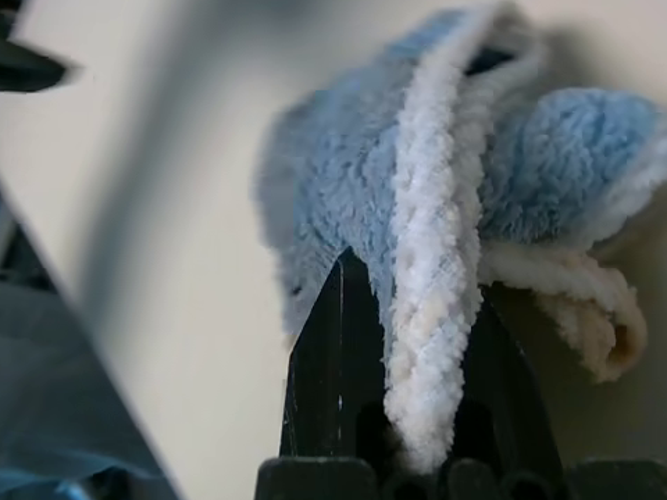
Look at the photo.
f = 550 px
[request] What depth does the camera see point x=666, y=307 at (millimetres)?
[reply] 105 mm or so.
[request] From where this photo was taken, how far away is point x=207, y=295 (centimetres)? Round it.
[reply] Its depth is about 22 cm.
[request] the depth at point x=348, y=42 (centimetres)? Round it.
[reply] About 18 cm from the camera.
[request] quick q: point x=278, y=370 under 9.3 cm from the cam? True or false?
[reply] false
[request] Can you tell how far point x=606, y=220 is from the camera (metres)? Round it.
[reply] Its depth is about 0.10 m.
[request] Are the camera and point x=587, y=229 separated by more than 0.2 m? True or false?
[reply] false
